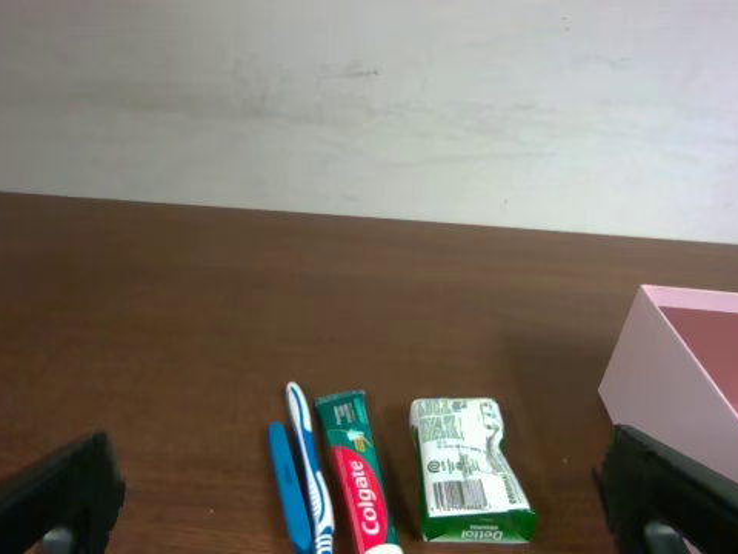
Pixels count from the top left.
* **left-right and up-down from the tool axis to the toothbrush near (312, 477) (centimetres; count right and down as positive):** (-2.9, 15.0)
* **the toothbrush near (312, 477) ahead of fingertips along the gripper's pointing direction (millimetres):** 130
